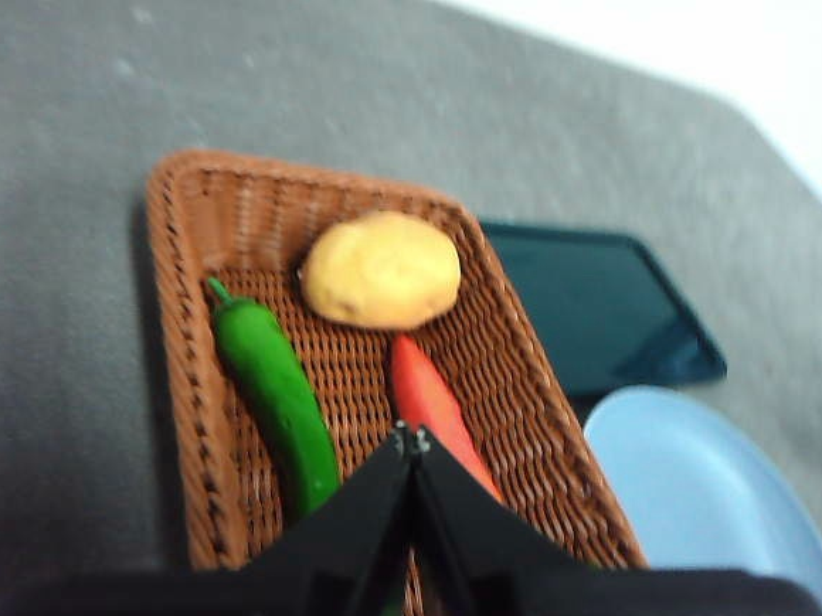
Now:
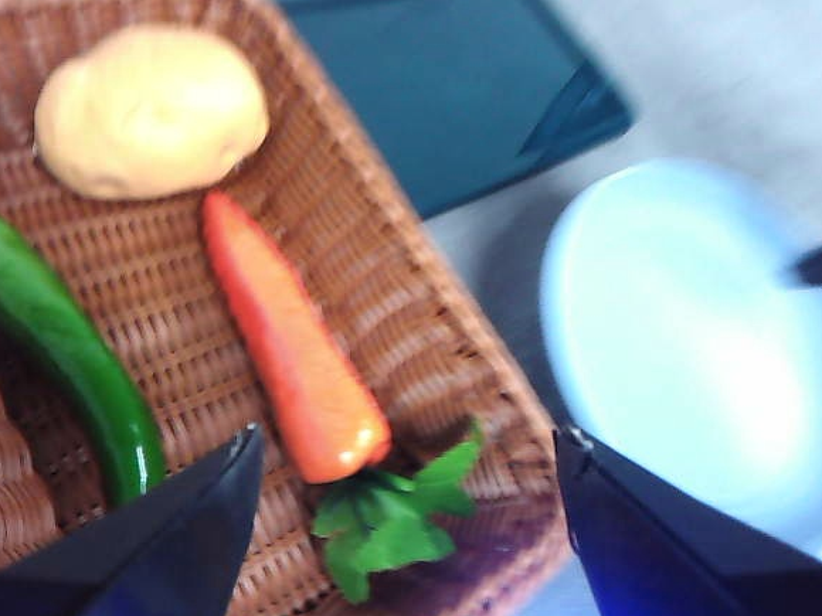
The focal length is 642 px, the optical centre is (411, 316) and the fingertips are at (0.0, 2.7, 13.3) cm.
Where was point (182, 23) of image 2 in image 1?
[415, 217]
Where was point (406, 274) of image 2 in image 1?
[550, 428]
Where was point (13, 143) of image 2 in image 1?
[272, 269]
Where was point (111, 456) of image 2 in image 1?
[307, 502]
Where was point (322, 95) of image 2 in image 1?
[504, 284]
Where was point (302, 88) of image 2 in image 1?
[491, 275]
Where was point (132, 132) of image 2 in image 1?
[378, 275]
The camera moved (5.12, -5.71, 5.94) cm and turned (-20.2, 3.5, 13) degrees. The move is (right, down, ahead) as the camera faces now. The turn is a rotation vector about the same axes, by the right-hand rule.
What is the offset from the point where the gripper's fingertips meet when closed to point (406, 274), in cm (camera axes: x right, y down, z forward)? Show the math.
Match in image 1: (550, 428)
Lens distortion: small
Without the rotation = (550, 428) rotated by (20.2, -3.5, -13) degrees = (506, 171)
Shift in y = 171 - 274 = -103 px
Pixels from centre = 171 - 316 = -145 px
Depth = (focal length · move down - pixels from centre · move ahead) / shift = (642 · (-5.71) - (-145) · 5.94) / (-103) = (-3665.82 - (-861.3)) / (-103) = -2804.52 / (-103) = 27.2 cm
Right of the camera = (x - centre x) · depth / focal length = (406 - 411) · 27.2 / 642 = -0.2 cm
Down from the camera = (y - centre y) · depth / focal length = (274 - 316) · 27.2 / 642 = -1.8 cm
From the fingertips = (right, down, depth) - fingertips = (-0.2, -1.8, 27.2) - (0.0, 2.7, 13.3) = (-0.2, -4.5, 13.9) cm
Between the fingers? no
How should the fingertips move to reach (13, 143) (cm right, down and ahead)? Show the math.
Match in image 1: (272, 269)
Lens distortion: small
Without the rotation = (272, 269) rotated by (20.2, -3.5, -13) degrees = (181, 67)
Shift in x = 181 - 13 = 168 px
Pixels from centre = 181 - 411 = -230 px
Depth = (focal length · move right - pixels from centre · move ahead) / shift = (642 · 5.12 - (-230) · 5.94) / 168 = (3287.04 - (-1366.2)) / 168 = 4653.24 / 168 = 27.7 cm
Right of the camera = (x - centre x) · depth / focal length = (13 - 411) · 27.7 / 642 = -17.2 cm
Down from the camera = (y - centre y) · depth / focal length = (143 - 316) · 27.7 / 642 = -7.5 cm
From the fingertips = (right, down, depth) - fingertips = (-17.2, -7.5, 27.7) - (0.0, 2.7, 13.3) = (-17.2, -10.2, 14.4) cm
Between the fingers? no
